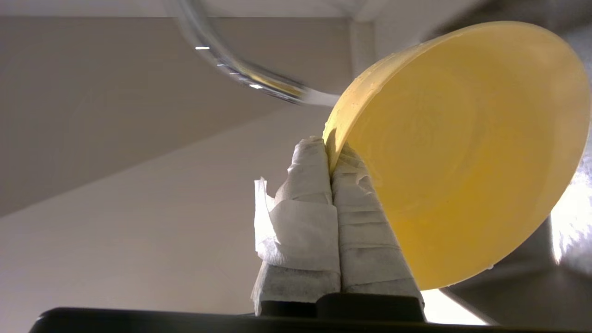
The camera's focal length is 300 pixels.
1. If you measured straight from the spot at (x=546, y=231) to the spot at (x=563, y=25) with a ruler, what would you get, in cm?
31.4 centimeters.
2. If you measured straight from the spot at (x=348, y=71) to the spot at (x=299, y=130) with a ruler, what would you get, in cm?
18.3 centimeters.
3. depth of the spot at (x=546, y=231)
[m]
0.483 meters.
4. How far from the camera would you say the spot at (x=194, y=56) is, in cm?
57.2 centimeters.
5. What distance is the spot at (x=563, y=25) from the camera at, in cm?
40.8 centimeters.
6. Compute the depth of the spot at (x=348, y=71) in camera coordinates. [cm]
67.1 centimeters.
